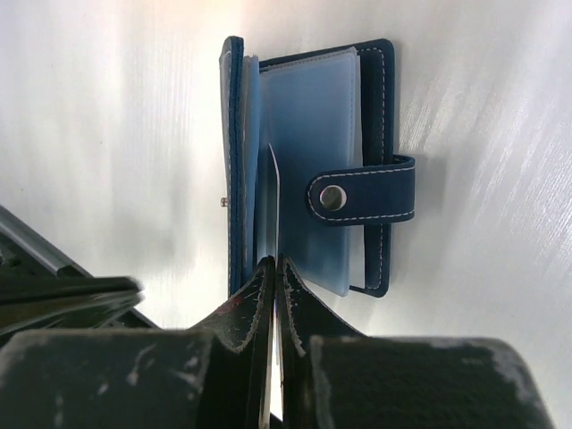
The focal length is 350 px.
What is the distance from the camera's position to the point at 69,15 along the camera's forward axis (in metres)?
0.23

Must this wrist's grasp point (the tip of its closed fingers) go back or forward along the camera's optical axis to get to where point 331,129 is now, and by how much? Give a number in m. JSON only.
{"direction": "back", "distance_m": 0.019}

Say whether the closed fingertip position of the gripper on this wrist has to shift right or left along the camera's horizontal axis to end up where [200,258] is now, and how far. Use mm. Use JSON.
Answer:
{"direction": "left", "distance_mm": 50}

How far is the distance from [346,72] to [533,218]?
3.25 inches

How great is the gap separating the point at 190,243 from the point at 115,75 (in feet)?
0.39

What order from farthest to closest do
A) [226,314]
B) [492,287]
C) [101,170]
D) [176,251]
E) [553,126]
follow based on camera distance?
[101,170]
[176,251]
[492,287]
[553,126]
[226,314]

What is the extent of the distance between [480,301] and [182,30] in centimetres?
19.1

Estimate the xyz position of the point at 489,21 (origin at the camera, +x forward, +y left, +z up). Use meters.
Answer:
(0.113, -0.066, 0.064)

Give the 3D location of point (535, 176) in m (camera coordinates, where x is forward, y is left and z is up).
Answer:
(0.116, -0.084, 0.014)

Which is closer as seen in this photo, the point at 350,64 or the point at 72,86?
the point at 350,64

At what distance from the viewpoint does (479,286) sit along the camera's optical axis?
135 millimetres

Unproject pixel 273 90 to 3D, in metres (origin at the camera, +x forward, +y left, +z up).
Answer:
(0.141, 0.005, 0.051)

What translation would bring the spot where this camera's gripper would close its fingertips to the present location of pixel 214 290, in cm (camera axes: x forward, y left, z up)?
(7.2, 4.1, -2.6)

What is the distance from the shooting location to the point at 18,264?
361mm

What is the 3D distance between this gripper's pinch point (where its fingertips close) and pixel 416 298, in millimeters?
61

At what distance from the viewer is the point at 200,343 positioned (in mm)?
33

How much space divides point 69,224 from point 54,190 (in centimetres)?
3.3

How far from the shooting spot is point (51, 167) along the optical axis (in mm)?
297

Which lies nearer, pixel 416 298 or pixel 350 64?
pixel 350 64

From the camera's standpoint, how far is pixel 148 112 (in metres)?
0.21

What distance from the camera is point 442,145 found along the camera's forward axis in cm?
13.0

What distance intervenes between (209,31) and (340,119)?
0.306ft

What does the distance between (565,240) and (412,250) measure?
0.167 feet

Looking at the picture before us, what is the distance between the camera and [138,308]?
0.912 feet

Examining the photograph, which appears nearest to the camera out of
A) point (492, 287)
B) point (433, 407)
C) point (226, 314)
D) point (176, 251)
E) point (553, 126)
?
point (433, 407)

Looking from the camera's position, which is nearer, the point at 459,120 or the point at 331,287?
the point at 459,120

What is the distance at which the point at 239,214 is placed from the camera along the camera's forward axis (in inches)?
4.82
